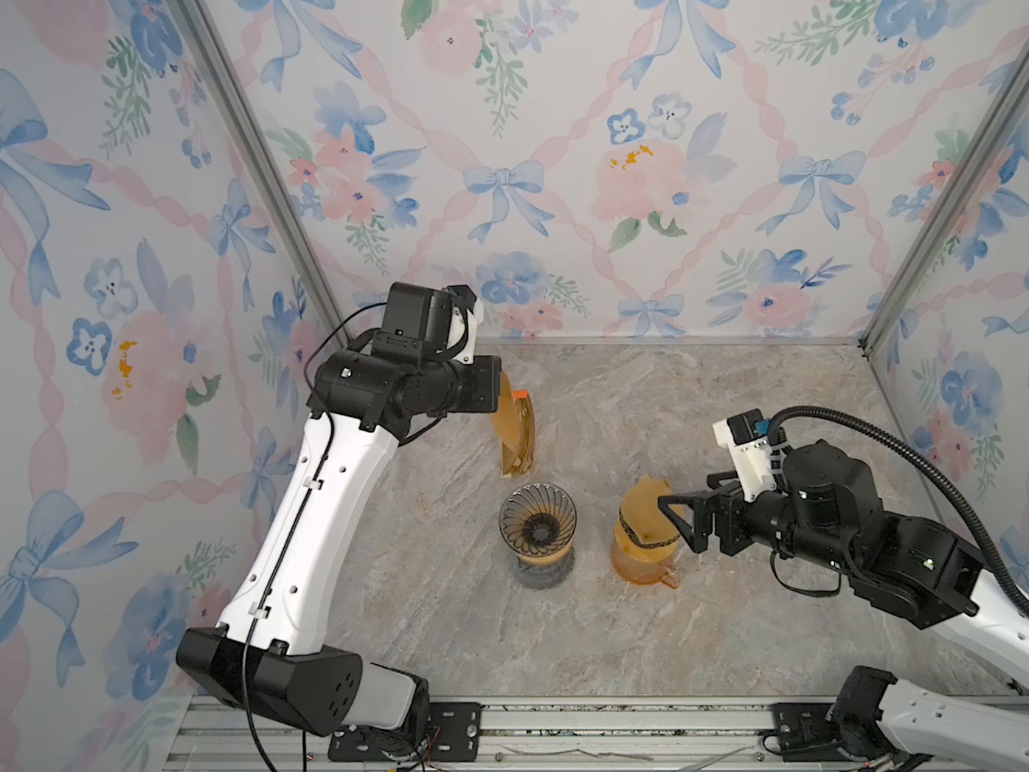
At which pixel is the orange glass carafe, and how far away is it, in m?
(648, 572), 0.906 m
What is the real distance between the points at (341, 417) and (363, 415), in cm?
1.9
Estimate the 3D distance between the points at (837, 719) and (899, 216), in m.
0.886
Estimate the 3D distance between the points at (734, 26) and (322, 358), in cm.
99.8
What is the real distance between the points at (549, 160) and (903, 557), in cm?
81.5
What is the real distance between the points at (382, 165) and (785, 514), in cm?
86.7
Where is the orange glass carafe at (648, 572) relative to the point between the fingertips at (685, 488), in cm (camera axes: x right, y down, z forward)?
-1.7, 17.4, 22.6
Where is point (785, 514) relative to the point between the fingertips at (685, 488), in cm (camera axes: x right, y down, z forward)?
7.5, 0.5, -12.5
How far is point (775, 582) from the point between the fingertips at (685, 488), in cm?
15.0
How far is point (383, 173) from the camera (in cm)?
97.9
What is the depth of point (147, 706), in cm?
70.0
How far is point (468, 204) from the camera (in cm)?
103.4
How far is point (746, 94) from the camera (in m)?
0.891
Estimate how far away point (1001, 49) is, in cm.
83.5
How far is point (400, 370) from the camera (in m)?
0.467
